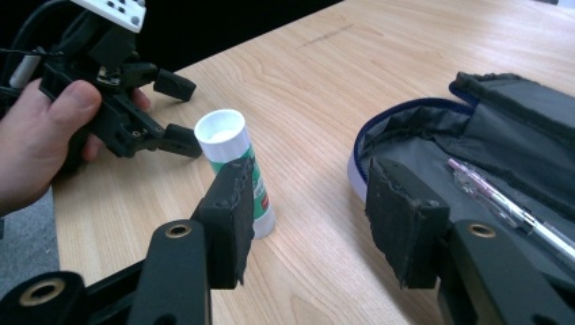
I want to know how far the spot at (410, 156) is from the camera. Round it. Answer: About 22 cm.
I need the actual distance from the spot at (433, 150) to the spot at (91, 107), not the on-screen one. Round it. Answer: Just about 26 cm.
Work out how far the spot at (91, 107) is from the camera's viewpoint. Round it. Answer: It's 21 cm away.
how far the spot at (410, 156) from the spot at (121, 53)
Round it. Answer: 23 cm
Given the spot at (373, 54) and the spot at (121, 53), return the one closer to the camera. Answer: the spot at (121, 53)
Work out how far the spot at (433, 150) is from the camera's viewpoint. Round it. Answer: I'd estimate 22 cm.
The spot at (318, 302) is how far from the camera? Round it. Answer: Close to 17 cm.
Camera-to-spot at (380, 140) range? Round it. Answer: Looks like 22 cm.
